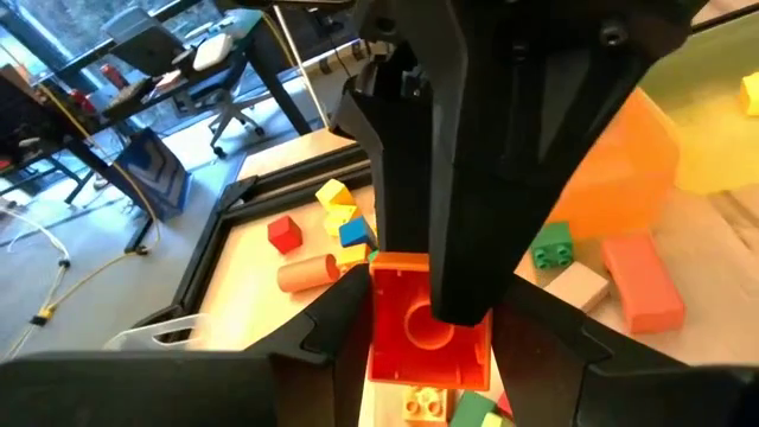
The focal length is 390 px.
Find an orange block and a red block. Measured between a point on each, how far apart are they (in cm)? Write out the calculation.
Orange block: at (652, 301), depth: about 24.2 cm
Red block: at (286, 237), depth: about 45.7 cm
Offset across the image: about 28.8 cm
Depth offset = 45.7 - 24.2 = 21.5 cm
Distance = sqrt(offset across the image^2 + depth offset^2) = sqrt(28.8^2 + 21.5^2) = 35.9 cm
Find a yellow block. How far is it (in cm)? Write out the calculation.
Pixel: (333, 195)
Edge pixels: (325, 208), (346, 187)
Span in the image = sqrt((346 - 325)^2 + (208 - 187)^2) = 30 px
Actual span: about 3.6 cm
Distance = focal length * actual span / span in the image = 390 * 3.6 / 30 = 46.8 cm
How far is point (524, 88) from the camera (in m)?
0.075
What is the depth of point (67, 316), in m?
2.403
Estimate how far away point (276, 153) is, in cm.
64.9
